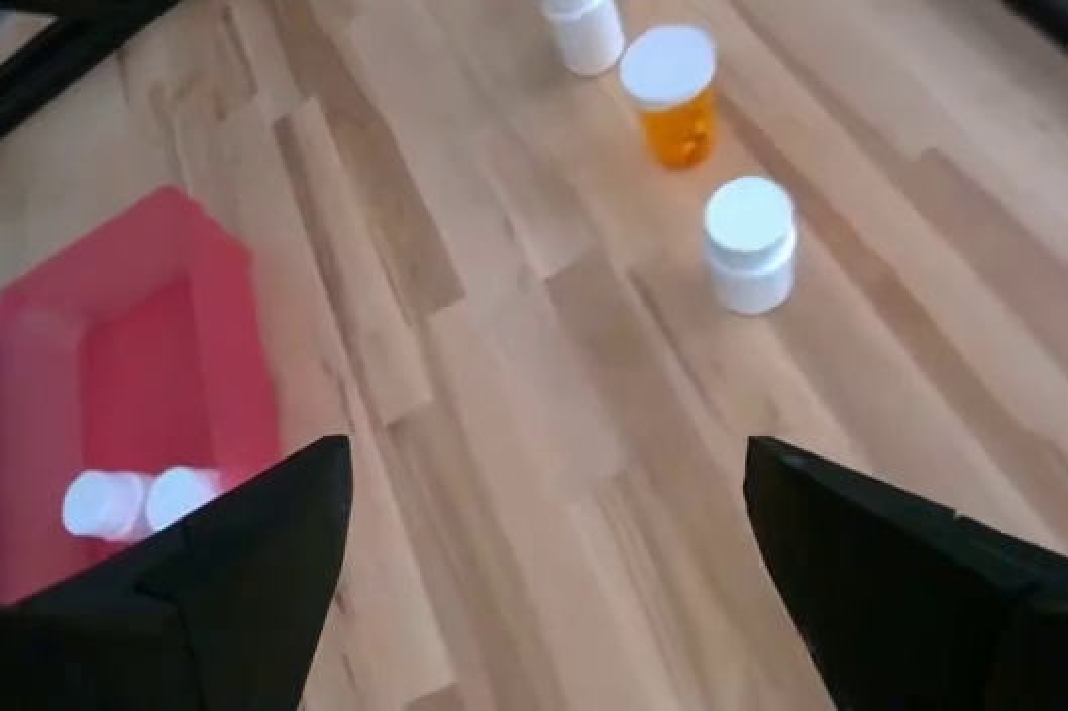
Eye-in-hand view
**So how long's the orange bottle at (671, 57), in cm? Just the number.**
7

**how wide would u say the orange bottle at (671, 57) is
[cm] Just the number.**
4

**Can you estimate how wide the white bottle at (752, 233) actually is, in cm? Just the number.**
4

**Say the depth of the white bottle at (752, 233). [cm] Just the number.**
27

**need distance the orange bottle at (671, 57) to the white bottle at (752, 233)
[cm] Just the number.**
11

